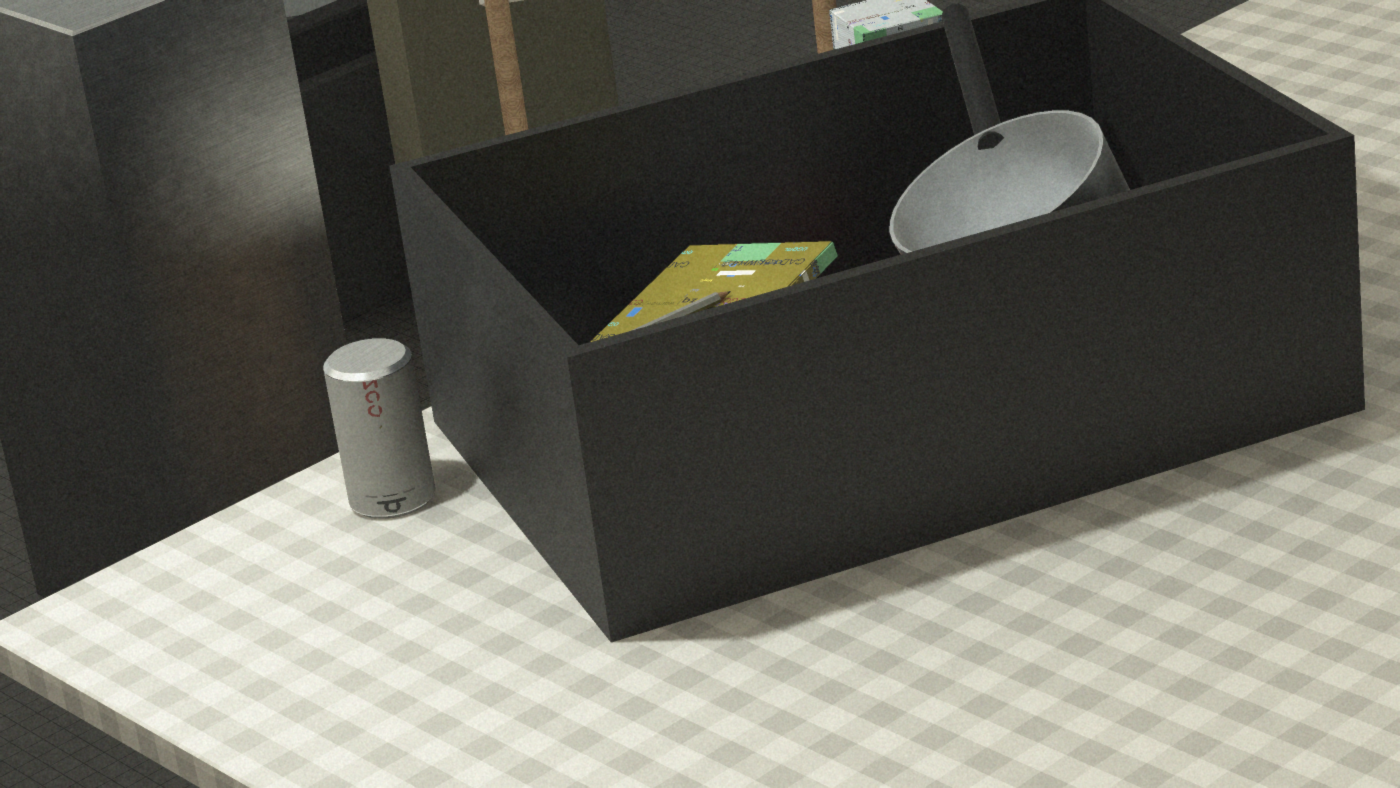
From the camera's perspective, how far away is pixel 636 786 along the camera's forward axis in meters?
2.198

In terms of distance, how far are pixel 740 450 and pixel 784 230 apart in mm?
435

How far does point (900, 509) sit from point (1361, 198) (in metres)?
0.662

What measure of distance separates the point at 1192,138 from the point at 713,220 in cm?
38.0

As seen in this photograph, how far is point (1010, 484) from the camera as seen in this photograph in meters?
2.440

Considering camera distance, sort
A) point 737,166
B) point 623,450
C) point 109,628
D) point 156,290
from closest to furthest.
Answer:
point 623,450
point 109,628
point 737,166
point 156,290

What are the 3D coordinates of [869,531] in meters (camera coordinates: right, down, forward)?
(0.119, 0.097, 2.410)

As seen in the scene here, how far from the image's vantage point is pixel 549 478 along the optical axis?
2.401 m

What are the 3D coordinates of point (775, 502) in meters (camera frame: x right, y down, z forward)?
(0.052, 0.075, 2.371)

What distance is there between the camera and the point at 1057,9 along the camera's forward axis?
9.056ft

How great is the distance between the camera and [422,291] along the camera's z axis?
2.617 m

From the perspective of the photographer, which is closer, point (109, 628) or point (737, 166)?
point (109, 628)

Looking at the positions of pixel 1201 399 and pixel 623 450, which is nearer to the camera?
pixel 623 450

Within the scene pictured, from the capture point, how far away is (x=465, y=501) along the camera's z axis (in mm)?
2577

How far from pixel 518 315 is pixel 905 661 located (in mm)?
356

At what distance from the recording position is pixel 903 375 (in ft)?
7.779

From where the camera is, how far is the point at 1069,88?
2.793 metres
